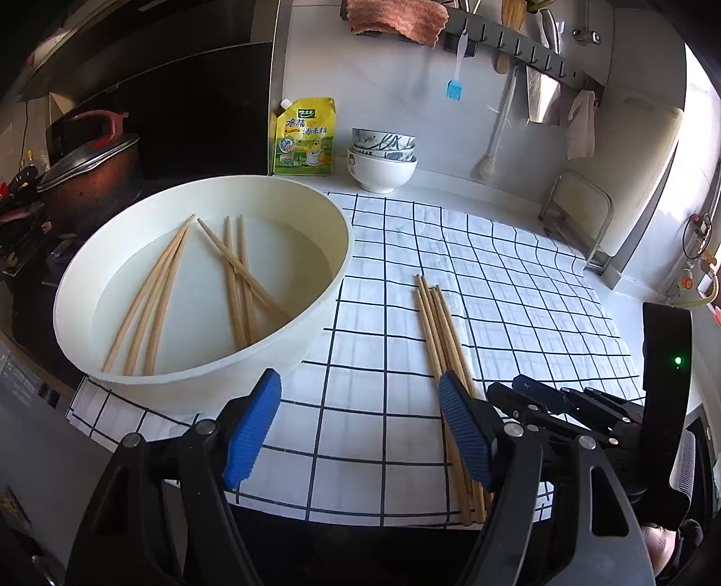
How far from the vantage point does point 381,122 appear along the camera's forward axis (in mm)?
489

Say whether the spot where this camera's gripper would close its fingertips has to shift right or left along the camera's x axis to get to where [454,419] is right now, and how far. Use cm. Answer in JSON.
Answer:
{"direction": "right", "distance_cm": 3.6}

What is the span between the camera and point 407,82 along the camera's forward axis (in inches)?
16.67

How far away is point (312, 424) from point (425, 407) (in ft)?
0.288

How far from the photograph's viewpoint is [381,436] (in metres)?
0.182

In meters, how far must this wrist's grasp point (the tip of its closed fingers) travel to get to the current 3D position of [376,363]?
0.101

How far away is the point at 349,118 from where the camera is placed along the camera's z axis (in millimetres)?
484

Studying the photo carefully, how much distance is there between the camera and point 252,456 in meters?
0.076

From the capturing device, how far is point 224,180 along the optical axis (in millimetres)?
294

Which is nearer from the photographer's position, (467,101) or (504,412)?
(504,412)

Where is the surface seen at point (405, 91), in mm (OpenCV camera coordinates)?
(93, -431, 437)

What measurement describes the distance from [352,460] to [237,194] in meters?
0.320

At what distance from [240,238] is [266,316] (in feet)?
0.417

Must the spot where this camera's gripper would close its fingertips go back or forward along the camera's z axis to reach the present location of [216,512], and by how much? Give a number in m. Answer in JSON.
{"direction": "back", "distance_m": 0.089}

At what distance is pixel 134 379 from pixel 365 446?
15.3 cm

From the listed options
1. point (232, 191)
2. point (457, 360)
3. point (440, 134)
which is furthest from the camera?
point (440, 134)

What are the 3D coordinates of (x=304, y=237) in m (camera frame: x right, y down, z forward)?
(-0.064, -0.074, 0.307)

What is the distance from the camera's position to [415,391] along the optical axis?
213 mm

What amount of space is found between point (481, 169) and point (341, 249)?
0.491 m

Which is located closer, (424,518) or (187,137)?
(424,518)

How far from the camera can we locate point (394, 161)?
42.8cm

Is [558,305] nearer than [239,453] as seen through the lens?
No

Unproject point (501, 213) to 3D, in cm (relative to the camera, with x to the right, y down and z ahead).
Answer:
(32.2, -20.2, 54.7)

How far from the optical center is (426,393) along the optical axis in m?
0.212

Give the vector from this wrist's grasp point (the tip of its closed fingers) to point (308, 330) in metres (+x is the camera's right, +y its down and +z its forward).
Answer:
(-0.032, -0.017, 0.039)

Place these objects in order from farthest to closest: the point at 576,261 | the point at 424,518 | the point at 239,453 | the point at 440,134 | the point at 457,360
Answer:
the point at 440,134, the point at 576,261, the point at 457,360, the point at 424,518, the point at 239,453

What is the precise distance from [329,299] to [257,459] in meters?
0.120
